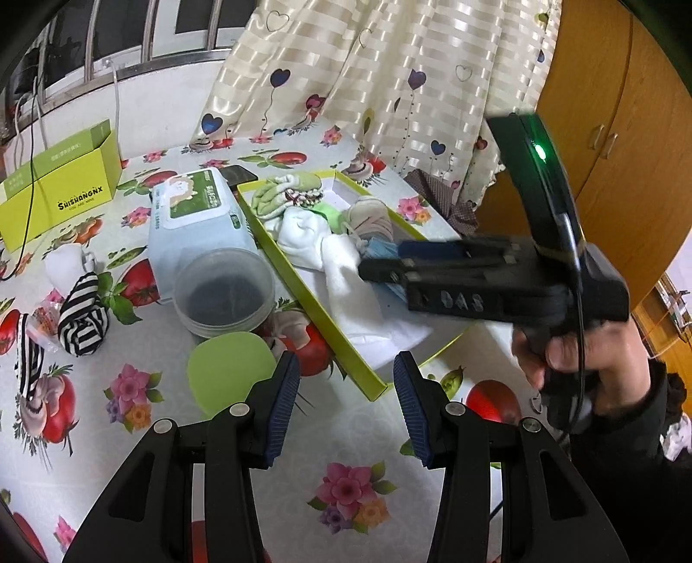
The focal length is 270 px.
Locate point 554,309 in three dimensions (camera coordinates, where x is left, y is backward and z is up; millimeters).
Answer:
(-92, -90, -8)

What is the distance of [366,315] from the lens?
0.708 ft

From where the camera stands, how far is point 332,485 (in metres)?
0.14

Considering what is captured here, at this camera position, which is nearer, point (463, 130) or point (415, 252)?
point (415, 252)

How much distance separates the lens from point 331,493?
13.6 cm

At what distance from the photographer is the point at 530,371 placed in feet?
0.45

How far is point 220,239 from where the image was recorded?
19.4 centimetres

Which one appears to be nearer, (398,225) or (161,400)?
(161,400)

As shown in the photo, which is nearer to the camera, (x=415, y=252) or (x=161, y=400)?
(x=161, y=400)

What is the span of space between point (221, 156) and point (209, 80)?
0.606ft

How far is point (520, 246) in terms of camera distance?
5.75 inches

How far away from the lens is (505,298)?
0.10 m

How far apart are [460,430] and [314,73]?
0.61 m

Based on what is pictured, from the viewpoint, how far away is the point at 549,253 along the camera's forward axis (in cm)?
9.9

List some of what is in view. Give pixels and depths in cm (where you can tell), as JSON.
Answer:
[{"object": "wet-wipe pack", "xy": [195, 217], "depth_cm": 19.1}, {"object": "clear tub", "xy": [225, 290]}]

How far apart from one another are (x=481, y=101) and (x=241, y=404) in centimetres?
86.4

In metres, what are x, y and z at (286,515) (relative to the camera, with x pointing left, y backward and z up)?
(0.036, -0.120, -0.141)

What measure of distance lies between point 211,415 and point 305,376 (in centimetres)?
9.2
